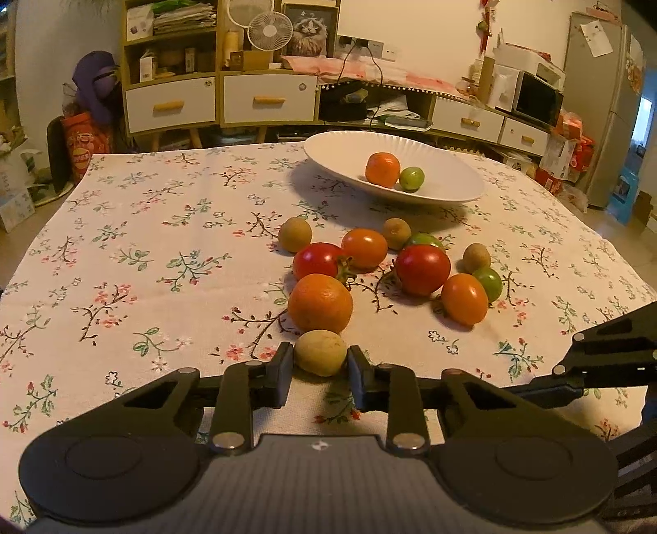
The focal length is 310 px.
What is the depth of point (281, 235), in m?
0.230
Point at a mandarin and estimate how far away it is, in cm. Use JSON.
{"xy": [320, 303], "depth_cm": 16.3}
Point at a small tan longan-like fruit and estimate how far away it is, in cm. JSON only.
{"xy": [320, 352], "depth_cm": 14.5}
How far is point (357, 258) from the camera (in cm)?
22.1
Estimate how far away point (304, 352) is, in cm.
14.7
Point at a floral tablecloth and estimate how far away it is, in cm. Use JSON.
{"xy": [164, 246], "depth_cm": 22.9}
